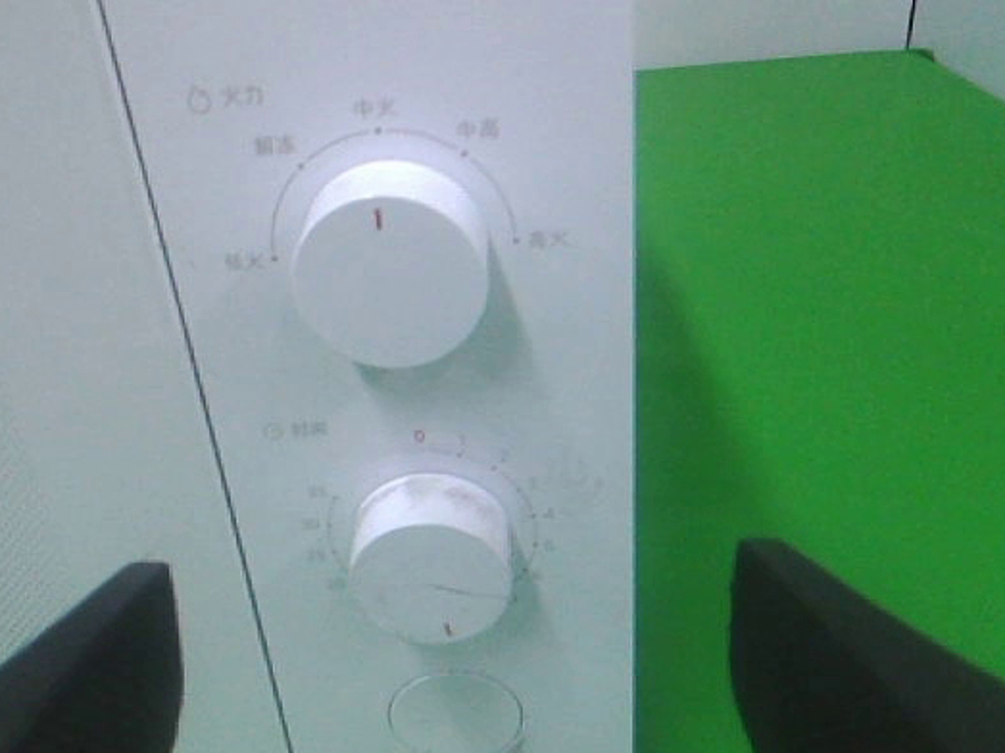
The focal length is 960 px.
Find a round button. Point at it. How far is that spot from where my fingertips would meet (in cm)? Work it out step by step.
Where the fingertips would meet: at (482, 689), depth ≈ 11.6 cm
Round button: at (460, 717), depth ≈ 25.3 cm
Ahead = object depth - fingertip depth = 25.3 - 11.6 = 13.7 cm
Right of the fingertips ≈ 0.0 cm
Down from the fingertips ≈ 5.3 cm
Distance = √(ahead² + right² + down²) = √(13.7² + 0.0² + 5.3²) = 14.7 cm
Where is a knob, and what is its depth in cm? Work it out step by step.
Location: (391, 250)
Opposite edges: (389, 160), (389, 367)
Size in pixels = 367 - 160 = 207 px
Actual size ≈ 3.9 cm
Depth = focal length × actual size / size in pixels = 960 × 3.9 / 207 = 18.1 cm
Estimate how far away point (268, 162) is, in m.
0.181
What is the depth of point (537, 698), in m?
0.249
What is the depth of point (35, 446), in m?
0.214
